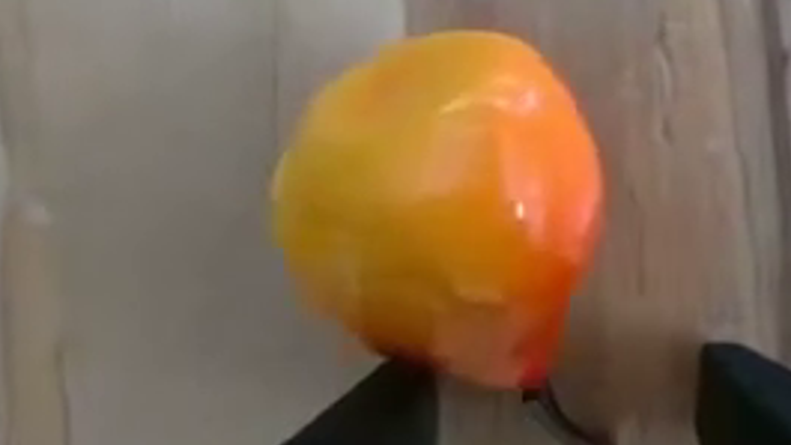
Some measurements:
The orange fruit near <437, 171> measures 28 mm across.
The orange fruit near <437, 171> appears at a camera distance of 78 mm.
